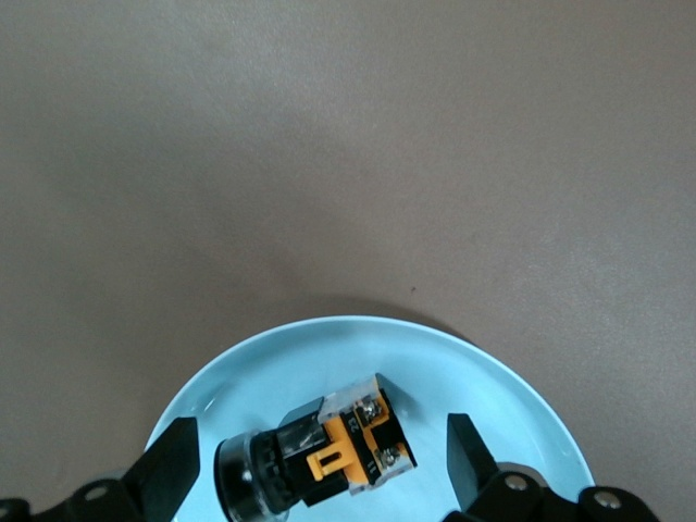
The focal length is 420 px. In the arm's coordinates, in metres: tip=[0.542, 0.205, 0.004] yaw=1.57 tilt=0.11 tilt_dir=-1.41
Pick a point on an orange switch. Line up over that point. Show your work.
Orange switch: at (326, 456)
Where the gripper would land: (324, 425)
Offset right in the image ≈ 0.004 m
Offset up in the image ≈ 0.000 m
Image right, in the arm's axes = (cos(yaw), sin(yaw)) = (cos(1.57), sin(1.57)) = (0.001, 1.000)
Image up, in the arm's axes = (-sin(yaw), cos(yaw)) = (-1.000, 0.001)
Move = offset right × image right + offset up × image up = 0.004 × (0.001, 1.000) + 0.000 × (-1.000, 0.001) = (0.000, 0.004) m
New position = tip + move = (0.542, 0.205) + (0.000, 0.004) = (0.542, 0.209) m
Length of the move = √(0.000² + 0.004²) = 0.004 m
Lined up before the move (within 0.02 m)? 0.004 < 0.02, so yes
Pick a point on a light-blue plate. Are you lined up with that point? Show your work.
Light-blue plate: at (512, 402)
Where the gripper would land: (324, 425)
Offset right in the image ≈ 0.073 m
Offset up in the image ≈ 0.008 m
Image right, in the arm's axes = (cos(yaw), sin(yaw)) = (cos(1.57), sin(1.57)) = (0.001, 1.000)
Image up, in the arm's axes = (-sin(yaw), cos(yaw)) = (-1.000, 0.001)
Move = offset right × image right + offset up × image up = 0.073 × (0.001, 1.000) + 0.008 × (-1.000, 0.001) = (-0.008, 0.073) m
New position = tip + move = (0.542, 0.205) + (-0.008, 0.073) = (0.534, 0.278) m
Length of the move = √((-0.008)² + 0.073²) = 0.073 m
Lined up (within 0.02 m)? 0.073 ≥ 0.02, so no
